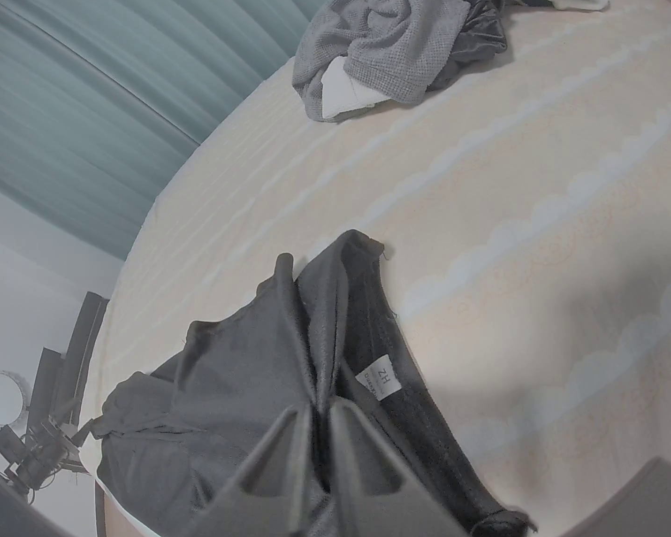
camera depth of the spot at [473, 109] ... 16 cm.
the spot at [106, 263] distance from lens ... 181 cm.
the spot at [216, 134]–the spot at [326, 155] distance ... 97 cm.
the spot at [352, 299] to the spot at [131, 273] straight line ... 93 cm.
direct distance the spot at [106, 263]–the spot at [227, 111] ... 195 cm.
